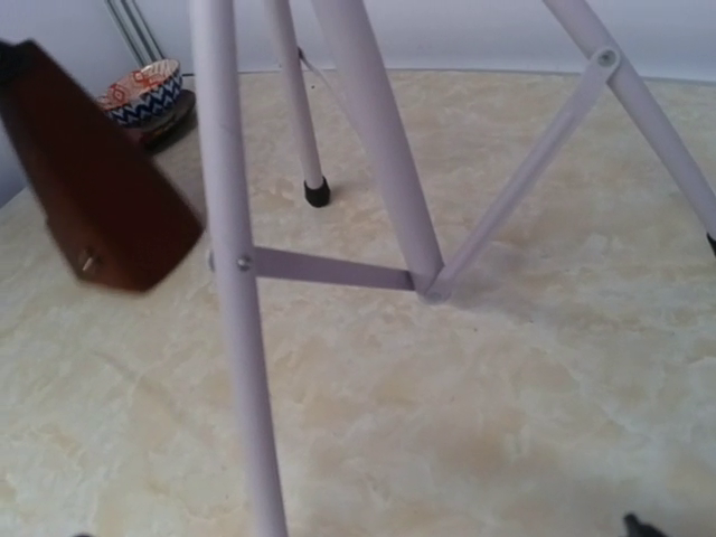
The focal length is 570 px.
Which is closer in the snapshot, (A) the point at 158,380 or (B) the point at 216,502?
(B) the point at 216,502

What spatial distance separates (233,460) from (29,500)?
0.484 feet

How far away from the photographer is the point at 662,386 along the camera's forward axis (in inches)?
9.77

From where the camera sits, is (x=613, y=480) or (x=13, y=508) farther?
(x=13, y=508)

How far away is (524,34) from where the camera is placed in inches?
19.93

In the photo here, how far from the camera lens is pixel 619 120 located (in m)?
0.41

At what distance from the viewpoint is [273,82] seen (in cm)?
66.7

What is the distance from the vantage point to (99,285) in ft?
1.50

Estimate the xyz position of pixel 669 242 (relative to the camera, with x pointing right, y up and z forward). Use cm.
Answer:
(18.6, 1.6, 30.8)

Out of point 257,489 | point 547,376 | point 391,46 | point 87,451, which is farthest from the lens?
point 391,46

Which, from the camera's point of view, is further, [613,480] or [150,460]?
[150,460]

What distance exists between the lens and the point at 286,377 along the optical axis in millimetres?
328

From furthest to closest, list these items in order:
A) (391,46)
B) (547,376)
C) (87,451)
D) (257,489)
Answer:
(391,46) → (87,451) → (547,376) → (257,489)

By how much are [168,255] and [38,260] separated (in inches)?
7.94

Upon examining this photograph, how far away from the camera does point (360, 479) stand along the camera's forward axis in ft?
0.88

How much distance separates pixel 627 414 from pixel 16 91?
1.372 ft

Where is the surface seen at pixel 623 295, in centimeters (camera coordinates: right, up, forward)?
(14.8, -1.5, 29.3)

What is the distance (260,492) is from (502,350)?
5.93 inches

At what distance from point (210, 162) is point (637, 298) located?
0.24m

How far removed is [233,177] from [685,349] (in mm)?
229

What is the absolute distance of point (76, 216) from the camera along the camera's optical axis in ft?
1.28

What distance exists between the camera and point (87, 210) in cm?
39.2

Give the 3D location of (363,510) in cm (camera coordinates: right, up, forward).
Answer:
(0.5, -11.3, 25.4)
